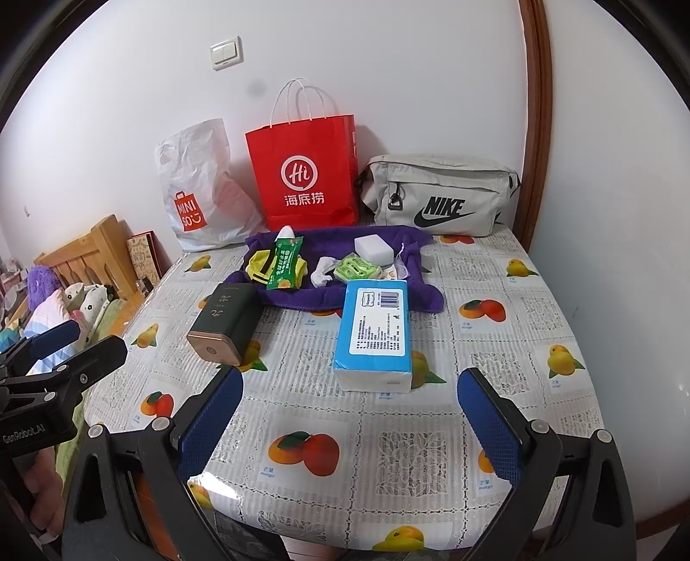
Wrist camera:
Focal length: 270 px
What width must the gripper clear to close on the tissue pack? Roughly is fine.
roughly 0.09 m
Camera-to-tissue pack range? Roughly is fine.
0.33 m.
